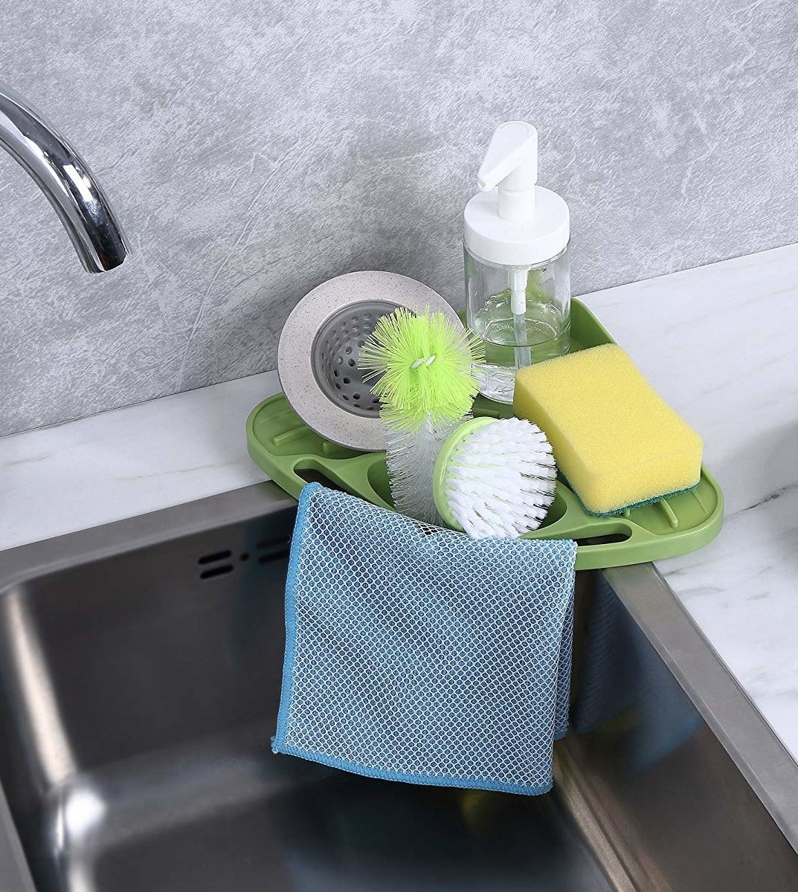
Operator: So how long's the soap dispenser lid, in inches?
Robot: roughly 3.3 inches
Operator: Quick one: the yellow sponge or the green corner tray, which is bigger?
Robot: the green corner tray
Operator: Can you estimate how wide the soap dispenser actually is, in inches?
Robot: roughly 2.4 inches
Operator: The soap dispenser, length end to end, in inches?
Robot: roughly 6.6 inches
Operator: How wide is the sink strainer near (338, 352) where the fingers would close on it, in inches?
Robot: roughly 4.3 inches
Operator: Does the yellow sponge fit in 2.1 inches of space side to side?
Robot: no
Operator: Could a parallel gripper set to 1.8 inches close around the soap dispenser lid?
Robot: no
